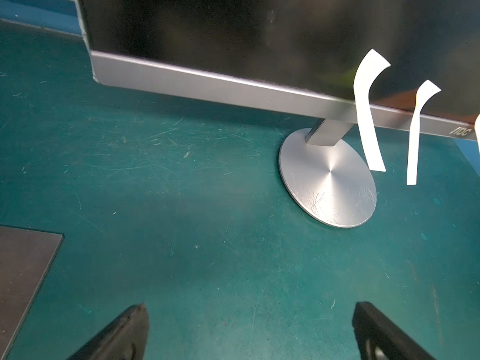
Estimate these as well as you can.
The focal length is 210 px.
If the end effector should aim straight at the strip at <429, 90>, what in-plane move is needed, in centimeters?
right 13.5 centimetres / up 7.2 centimetres
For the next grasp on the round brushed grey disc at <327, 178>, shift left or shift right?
right
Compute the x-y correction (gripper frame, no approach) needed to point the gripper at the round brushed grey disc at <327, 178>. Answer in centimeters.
right 12.8 centimetres / down 7.5 centimetres
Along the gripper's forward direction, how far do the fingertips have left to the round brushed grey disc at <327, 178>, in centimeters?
26.6 centimetres
